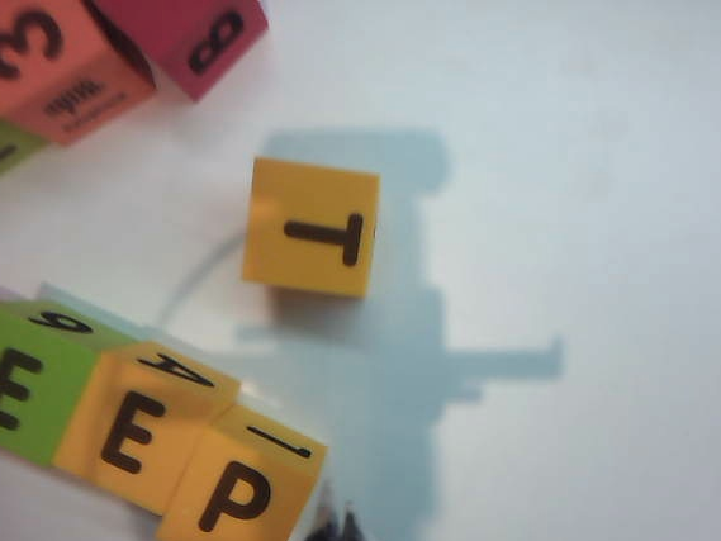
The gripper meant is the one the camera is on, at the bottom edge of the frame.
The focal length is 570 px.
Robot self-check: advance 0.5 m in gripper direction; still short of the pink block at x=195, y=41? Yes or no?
no
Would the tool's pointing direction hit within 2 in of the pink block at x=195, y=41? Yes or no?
no
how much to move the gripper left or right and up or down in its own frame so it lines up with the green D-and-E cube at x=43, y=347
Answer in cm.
left by 13.2; down by 5.4
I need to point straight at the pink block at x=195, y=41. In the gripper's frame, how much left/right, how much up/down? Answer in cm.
left by 7.5; up by 4.9
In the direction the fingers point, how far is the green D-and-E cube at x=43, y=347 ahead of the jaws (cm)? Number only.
12.2
